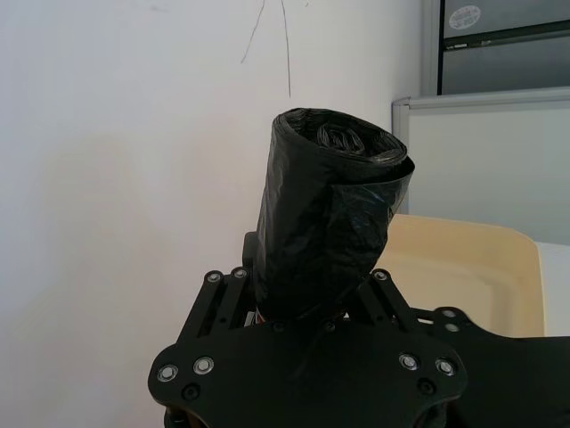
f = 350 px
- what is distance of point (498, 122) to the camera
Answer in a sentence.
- Point (498, 122) is at a depth of 0.594 m.
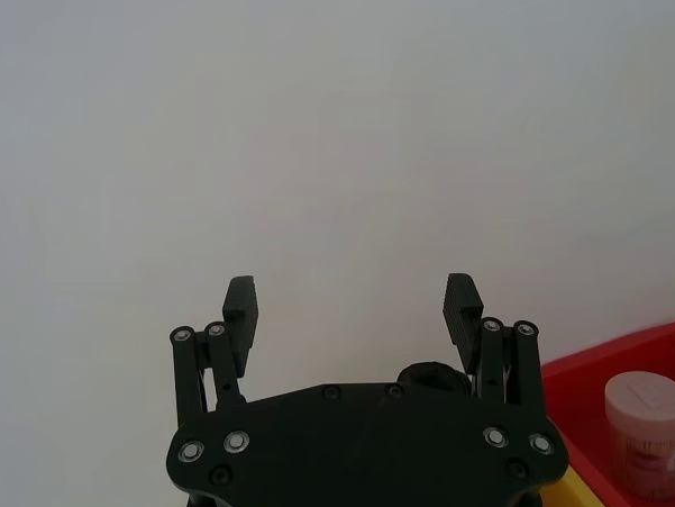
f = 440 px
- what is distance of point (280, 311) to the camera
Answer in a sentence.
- Point (280, 311) is at a depth of 0.316 m.
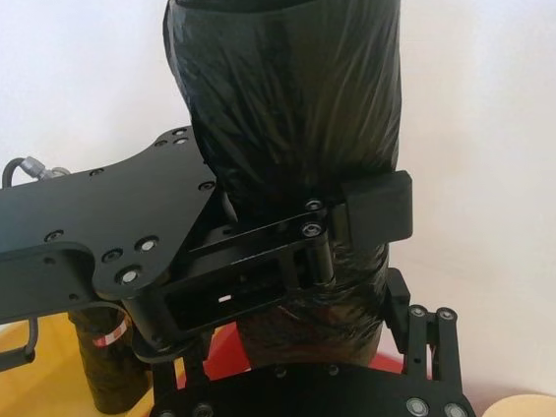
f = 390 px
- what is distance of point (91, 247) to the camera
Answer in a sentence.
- Point (91, 247) is at a depth of 0.095 m.
